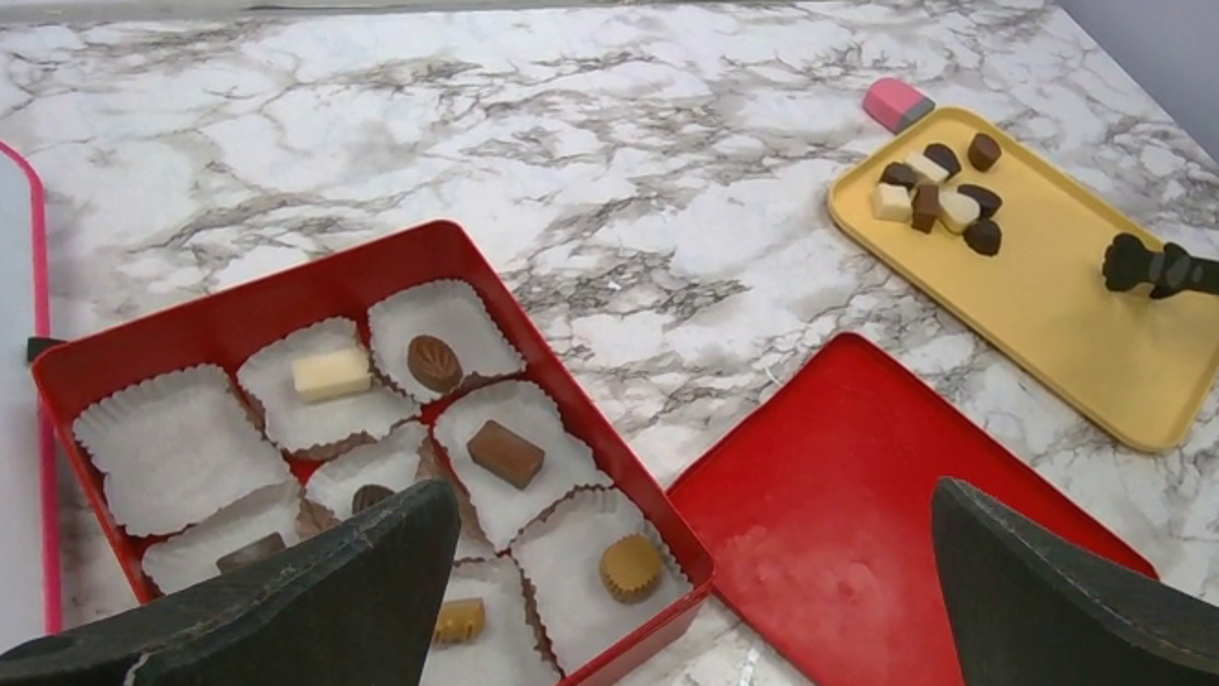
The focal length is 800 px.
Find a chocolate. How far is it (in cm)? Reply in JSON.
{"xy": [502, 450], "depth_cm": 41.0}
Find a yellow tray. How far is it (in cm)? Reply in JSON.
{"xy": [1127, 353], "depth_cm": 59.1}
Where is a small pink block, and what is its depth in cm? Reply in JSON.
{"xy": [893, 104], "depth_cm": 67.6}
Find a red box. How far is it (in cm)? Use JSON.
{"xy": [209, 331], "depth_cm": 38.7}
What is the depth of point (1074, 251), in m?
0.65
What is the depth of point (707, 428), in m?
0.47
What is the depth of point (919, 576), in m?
0.45
